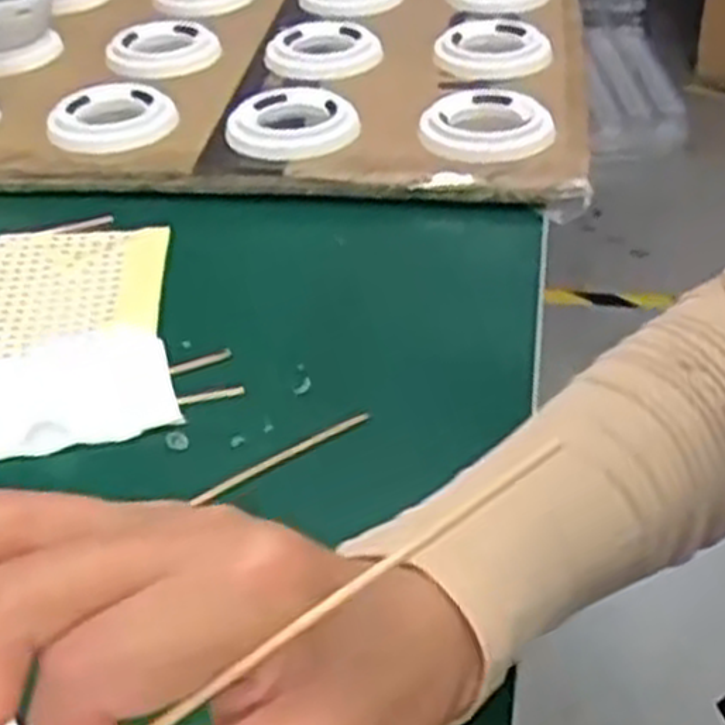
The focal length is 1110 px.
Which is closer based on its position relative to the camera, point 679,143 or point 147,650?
point 147,650

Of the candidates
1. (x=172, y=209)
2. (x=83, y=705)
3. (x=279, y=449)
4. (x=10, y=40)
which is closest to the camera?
(x=83, y=705)

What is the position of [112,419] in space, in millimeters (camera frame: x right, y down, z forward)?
(-99, 23, 440)

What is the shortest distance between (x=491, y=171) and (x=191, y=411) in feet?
0.74

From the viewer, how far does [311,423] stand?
0.44m

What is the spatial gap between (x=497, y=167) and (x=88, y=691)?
16.99 inches

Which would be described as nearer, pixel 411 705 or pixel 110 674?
pixel 110 674

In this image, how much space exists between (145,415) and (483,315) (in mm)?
160

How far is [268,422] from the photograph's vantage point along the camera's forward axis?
17.35 inches

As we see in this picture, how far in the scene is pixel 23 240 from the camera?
56.3 cm

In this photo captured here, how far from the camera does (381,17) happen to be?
2.541 ft

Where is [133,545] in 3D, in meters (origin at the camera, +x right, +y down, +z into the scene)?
(-0.045, 0.036, 0.219)

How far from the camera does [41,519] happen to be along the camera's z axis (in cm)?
22.6

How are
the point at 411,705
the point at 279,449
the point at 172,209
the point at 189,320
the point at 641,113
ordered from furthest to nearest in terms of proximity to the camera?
the point at 641,113 → the point at 172,209 → the point at 189,320 → the point at 279,449 → the point at 411,705

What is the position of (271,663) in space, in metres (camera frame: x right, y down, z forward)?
(-0.018, 0.058, 0.213)

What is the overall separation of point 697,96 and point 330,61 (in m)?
2.16

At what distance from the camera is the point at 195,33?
74.5 centimetres

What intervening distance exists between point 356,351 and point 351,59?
29.2 cm

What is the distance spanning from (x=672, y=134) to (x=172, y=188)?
2.15 m

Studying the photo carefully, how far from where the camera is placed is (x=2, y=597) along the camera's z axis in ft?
0.68

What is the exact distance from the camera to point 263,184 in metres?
0.59

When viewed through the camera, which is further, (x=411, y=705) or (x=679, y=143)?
(x=679, y=143)

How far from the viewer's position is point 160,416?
17.48 inches
